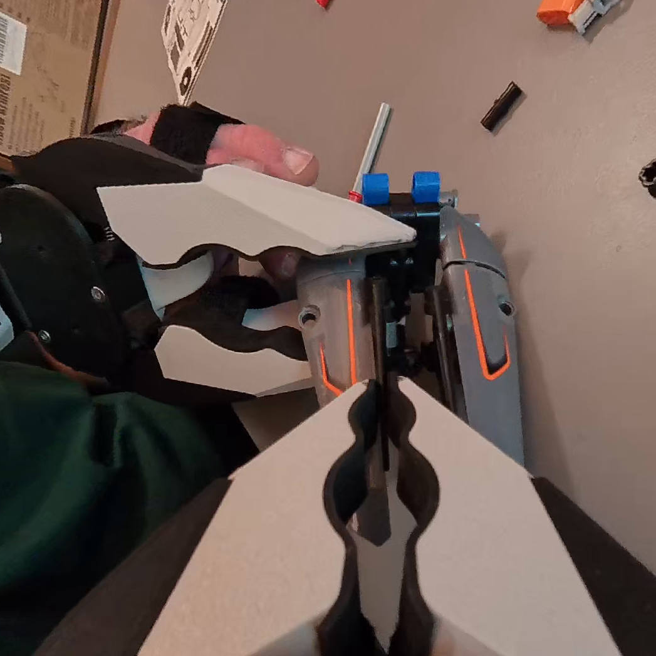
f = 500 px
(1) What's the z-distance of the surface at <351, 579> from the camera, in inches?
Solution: It's 2.7 inches away.
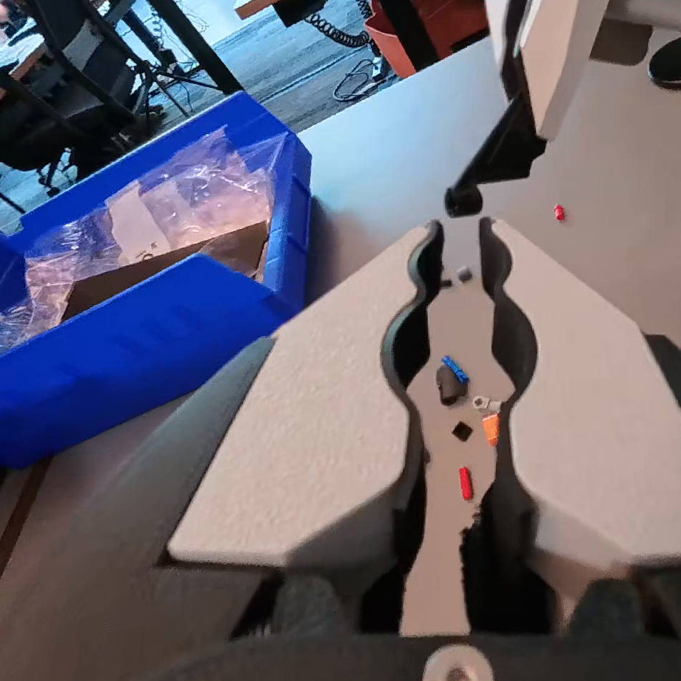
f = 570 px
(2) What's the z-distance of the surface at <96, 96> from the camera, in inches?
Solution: It's 89.0 inches away.
